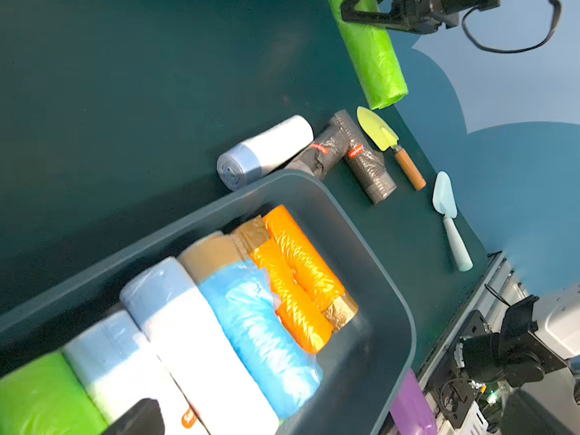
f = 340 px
Question: How far in the gripper's pointing direction does the green roll near (x=32, y=418) lie beyond the fingertips?
Answer: 5.0 centimetres.

Question: The gripper must shift which way to line up with the white roll near (x=166, y=305), left or right?
Answer: Left.

Question: Which direction and how far sideways to align the fingertips with the green roll near (x=32, y=418)?
Answer: 15.7 centimetres left.

